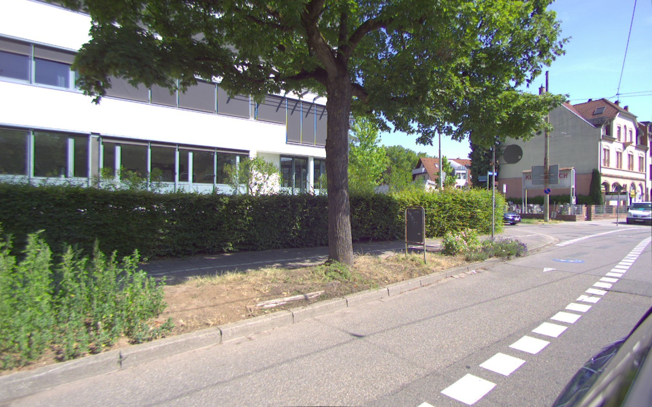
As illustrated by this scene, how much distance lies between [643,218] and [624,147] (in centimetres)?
2114

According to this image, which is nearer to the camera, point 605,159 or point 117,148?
point 117,148

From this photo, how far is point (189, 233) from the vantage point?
27.2 ft

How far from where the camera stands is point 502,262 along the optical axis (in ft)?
28.5

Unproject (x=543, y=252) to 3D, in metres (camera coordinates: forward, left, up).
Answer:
(10.50, -6.90, -1.59)

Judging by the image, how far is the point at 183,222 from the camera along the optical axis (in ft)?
26.8

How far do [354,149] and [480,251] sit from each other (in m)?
17.3

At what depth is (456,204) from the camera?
46.3ft

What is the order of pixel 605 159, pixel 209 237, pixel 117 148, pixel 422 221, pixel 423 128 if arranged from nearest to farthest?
pixel 209 237 < pixel 423 128 < pixel 422 221 < pixel 117 148 < pixel 605 159

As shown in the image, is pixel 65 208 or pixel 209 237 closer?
pixel 65 208

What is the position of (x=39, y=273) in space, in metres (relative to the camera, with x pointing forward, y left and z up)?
(6.51, 5.46, -1.38)

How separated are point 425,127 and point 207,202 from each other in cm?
706

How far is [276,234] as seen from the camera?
31.3 ft

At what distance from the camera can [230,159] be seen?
47.7 ft

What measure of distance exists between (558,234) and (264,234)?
14280 mm

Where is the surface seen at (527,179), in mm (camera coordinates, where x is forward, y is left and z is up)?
(33134, -20251, 1940)

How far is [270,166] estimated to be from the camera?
1599 cm

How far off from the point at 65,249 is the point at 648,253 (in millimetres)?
15472

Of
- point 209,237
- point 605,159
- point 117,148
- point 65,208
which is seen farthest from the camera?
point 605,159

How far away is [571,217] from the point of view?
96.6 feet

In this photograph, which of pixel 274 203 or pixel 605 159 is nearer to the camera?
pixel 274 203

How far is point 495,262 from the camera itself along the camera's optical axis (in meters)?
8.68

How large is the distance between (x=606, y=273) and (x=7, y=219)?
1216 cm
